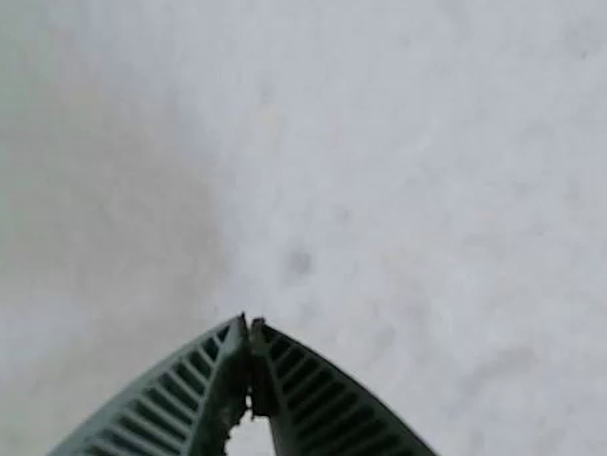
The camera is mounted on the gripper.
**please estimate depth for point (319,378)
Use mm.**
Estimated at 108mm.

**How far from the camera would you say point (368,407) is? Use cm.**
The camera is 9.9cm from point (368,407).

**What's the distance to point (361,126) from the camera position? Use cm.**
13.9cm.

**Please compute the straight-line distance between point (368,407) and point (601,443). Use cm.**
Somewhere around 8.3cm.

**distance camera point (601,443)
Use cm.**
I'd say 15.0cm.

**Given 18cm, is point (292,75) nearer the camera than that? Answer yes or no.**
Yes

